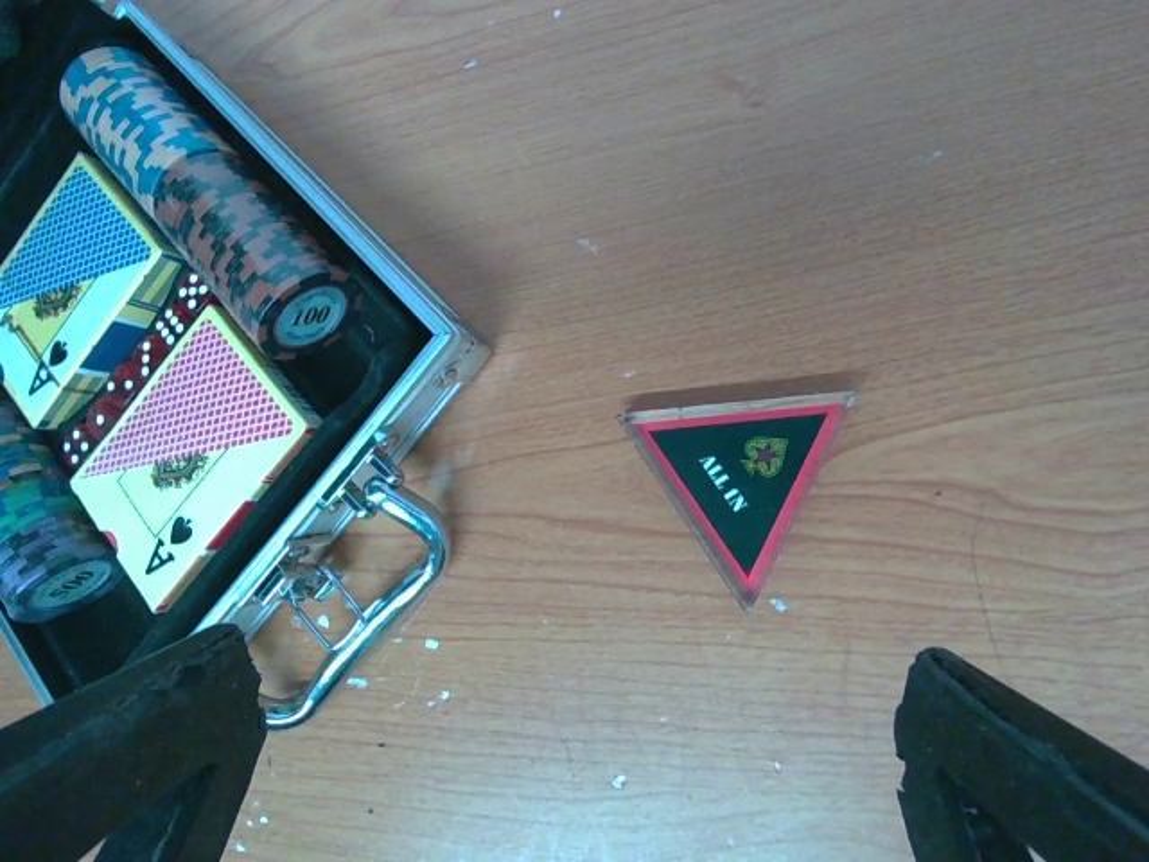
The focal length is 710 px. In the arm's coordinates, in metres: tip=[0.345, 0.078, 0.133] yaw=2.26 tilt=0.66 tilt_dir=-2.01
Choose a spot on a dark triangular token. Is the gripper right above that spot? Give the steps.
Dark triangular token: pixel (736, 466)
Spot straight below the gripper: (715, 579)
Gap right in the picture ≈ 0.008 m
Gap up in the picture ≈ 0.033 m
Picture right, in the arm's axes = (cos(yaw), sin(yaw)) = (cos(2.26), sin(2.26)) = (-0.636, 0.772)
Picture up, in the arm's axes = (-sin(yaw), cos(yaw)) = (-0.772, -0.636)
Move = gap right × picture right + gap up × picture up = 0.008 × (-0.636, 0.772) + 0.033 × (-0.772, -0.636) = (-0.031, -0.015) m
Goal = tip + move = (0.345, 0.078) + (-0.031, -0.015) = (0.314, 0.063) m
Distance to move = √((-0.031)² + (-0.015)²) = 0.034 m
Lined up (within 0.02 m)? 0.034 ≥ 0.02, so no
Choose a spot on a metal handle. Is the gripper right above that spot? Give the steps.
Metal handle: pixel (388, 498)
Spot straight below the gripper: (715, 579)
Gap right in the picture ≈ -0.098 m
Gap up in the picture ≈ 0.025 m
Picture right, in the arm's axes = (cos(yaw), sin(yaw)) = (cos(2.26), sin(2.26)) = (-0.636, 0.772)
Picture up, in the arm's axes = (-sin(yaw), cos(yaw)) = (-0.772, -0.636)
Move = gap right × picture right + gap up × picture up = -0.098 × (-0.636, 0.772) + 0.025 × (-0.772, -0.636) = (0.043, -0.092) m
Goal = tip + move = (0.345, 0.078) + (0.043, -0.092) = (0.388, -0.014) m
Distance to move = √(0.043² + (-0.092)²) = 0.102 m
Lined up (within 0.02 m)? 0.102 ≥ 0.02, so no
